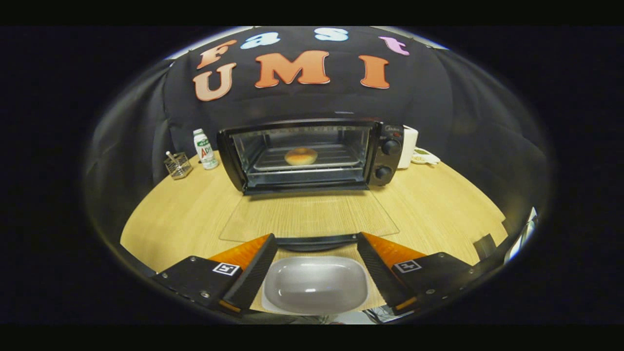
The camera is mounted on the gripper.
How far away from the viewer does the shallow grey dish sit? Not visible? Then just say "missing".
0.196 m from the camera.
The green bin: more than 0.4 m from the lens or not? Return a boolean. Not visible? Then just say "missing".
missing
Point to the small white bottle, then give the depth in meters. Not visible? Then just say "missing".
(205, 149), 0.505 m
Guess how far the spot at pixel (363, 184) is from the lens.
Its depth is about 0.370 m.
